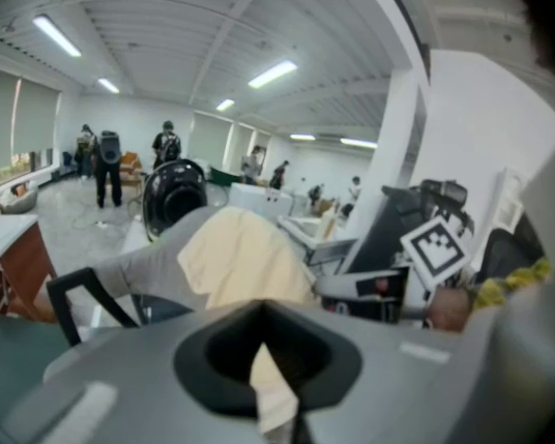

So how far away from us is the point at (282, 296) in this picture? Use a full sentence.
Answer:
The depth of the point at (282, 296) is 21 centimetres.
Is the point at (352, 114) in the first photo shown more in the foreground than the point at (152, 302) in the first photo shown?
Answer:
no
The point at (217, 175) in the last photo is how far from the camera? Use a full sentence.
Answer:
The estimated depth of the point at (217, 175) in the last photo from the camera is 530 centimetres.
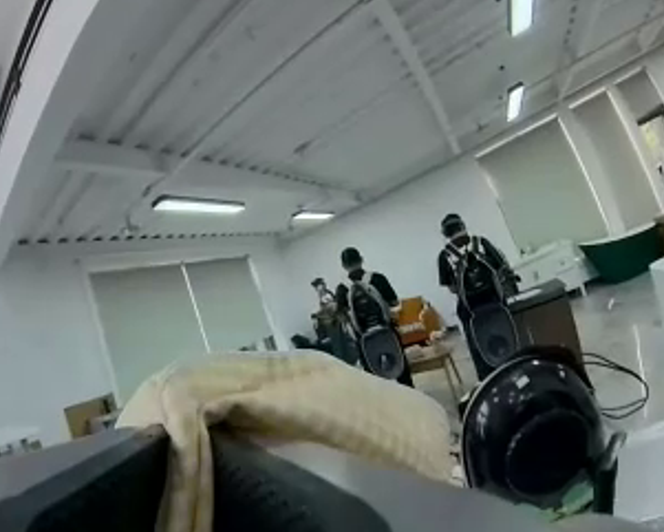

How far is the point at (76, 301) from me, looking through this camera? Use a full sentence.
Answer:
The distance between the lens and the point at (76, 301) is 296 centimetres.
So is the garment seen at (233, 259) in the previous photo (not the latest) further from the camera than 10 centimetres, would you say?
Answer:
yes
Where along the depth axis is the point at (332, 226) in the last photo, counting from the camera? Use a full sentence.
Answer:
Along the camera's viewing axis, the point at (332, 226) in the last photo is 579 centimetres out.
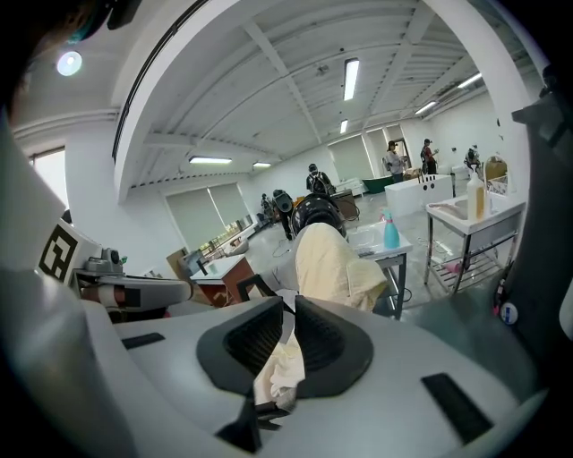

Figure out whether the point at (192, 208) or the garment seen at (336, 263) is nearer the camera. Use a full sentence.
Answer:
Of the two, the garment seen at (336, 263) and the point at (192, 208), the one nearest the camera is the garment seen at (336, 263).
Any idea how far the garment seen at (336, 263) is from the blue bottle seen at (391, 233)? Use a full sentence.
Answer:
From the garment seen at (336, 263) to the blue bottle seen at (391, 233) it is 55 centimetres.
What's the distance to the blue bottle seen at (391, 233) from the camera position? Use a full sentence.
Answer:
The blue bottle seen at (391, 233) appears at a camera distance of 56 centimetres.
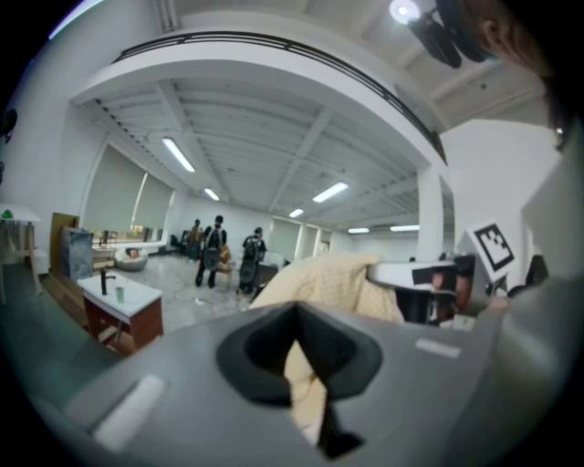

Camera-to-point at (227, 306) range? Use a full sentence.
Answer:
The range from the camera to the point at (227, 306) is 222 centimetres.
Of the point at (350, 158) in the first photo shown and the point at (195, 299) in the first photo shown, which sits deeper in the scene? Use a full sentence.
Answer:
Ranking the point at (350, 158) in the first photo shown and the point at (195, 299) in the first photo shown by depth, the farther comes out as the point at (350, 158) in the first photo shown.
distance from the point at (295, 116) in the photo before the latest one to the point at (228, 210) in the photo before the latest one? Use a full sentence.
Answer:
From the point at (295, 116) in the photo before the latest one to the point at (228, 210) in the photo before the latest one it is 388 centimetres.
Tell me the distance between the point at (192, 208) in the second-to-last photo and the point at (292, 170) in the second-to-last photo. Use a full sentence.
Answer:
As the crow flies, the point at (192, 208) in the second-to-last photo to the point at (292, 170) in the second-to-last photo is 388 centimetres.
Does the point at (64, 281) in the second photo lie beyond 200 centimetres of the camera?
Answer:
yes
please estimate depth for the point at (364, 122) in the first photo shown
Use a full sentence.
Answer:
The image puts the point at (364, 122) in the first photo shown at a depth of 322 centimetres.
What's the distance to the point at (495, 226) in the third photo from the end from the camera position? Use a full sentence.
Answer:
The distance from the camera to the point at (495, 226) in the third photo from the end is 512 centimetres.
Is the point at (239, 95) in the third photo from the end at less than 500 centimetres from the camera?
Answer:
yes
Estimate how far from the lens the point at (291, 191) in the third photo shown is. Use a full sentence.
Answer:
The point at (291, 191) in the third photo shown has a depth from the camera of 535 centimetres.
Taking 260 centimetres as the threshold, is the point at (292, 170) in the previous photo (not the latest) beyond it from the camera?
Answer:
yes
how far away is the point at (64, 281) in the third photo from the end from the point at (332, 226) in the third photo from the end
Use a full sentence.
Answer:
Going straight from the point at (332, 226) in the third photo from the end to the point at (64, 281) in the third photo from the end covers 421 centimetres.
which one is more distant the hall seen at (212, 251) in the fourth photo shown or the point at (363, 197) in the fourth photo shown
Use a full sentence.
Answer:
As for the hall seen at (212, 251) in the fourth photo shown and the point at (363, 197) in the fourth photo shown, the farther away is the point at (363, 197) in the fourth photo shown.
